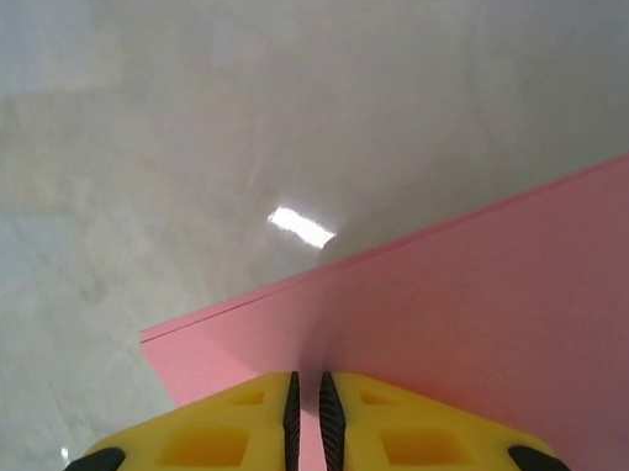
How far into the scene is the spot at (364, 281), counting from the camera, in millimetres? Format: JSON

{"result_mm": 79}

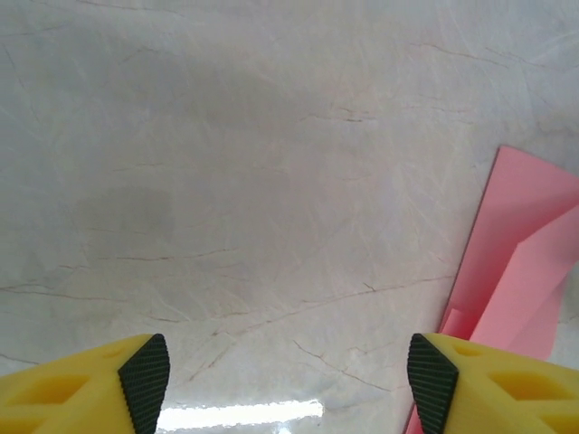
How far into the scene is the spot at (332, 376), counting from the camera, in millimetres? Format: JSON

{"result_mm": 159}

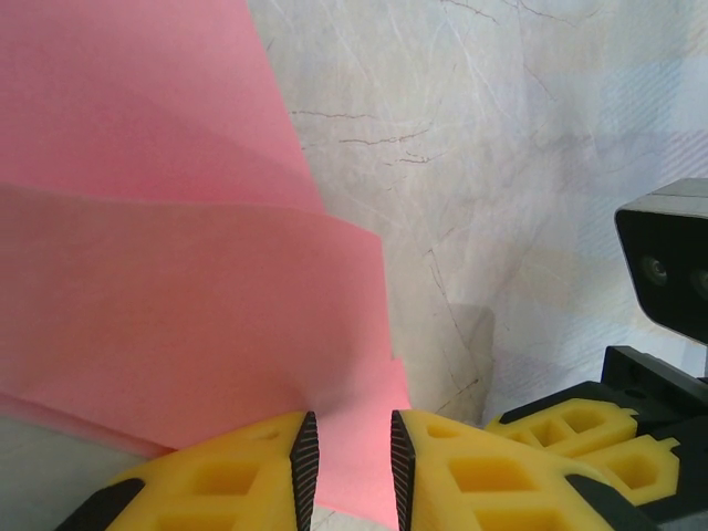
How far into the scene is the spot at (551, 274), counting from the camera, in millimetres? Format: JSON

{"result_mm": 177}

